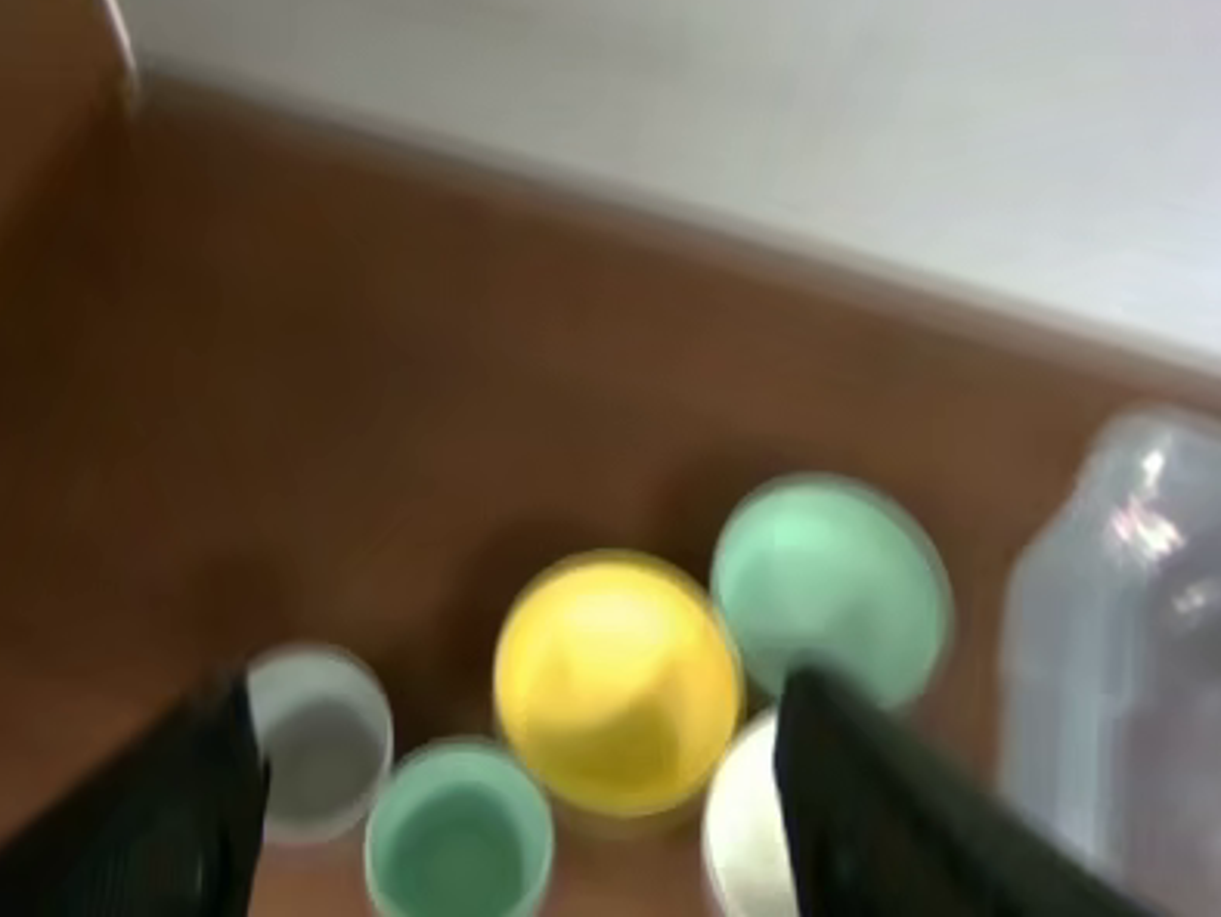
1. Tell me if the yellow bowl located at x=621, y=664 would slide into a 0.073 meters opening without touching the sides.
No
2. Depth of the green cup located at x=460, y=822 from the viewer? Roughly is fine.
0.46 meters
